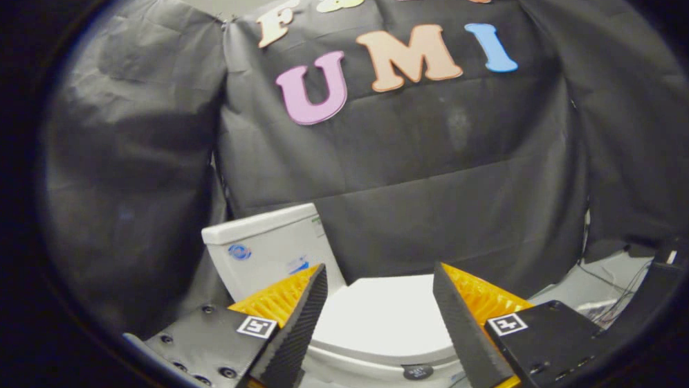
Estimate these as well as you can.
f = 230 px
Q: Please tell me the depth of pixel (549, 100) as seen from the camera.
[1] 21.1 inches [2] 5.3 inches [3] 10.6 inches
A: 1
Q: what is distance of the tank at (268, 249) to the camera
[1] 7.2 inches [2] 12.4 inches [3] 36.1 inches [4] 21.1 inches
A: 4
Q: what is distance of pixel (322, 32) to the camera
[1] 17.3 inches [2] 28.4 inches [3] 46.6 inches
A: 2
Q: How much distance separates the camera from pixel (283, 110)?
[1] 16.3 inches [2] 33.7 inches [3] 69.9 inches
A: 2
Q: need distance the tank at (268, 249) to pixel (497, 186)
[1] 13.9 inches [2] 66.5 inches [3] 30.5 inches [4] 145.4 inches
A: 3
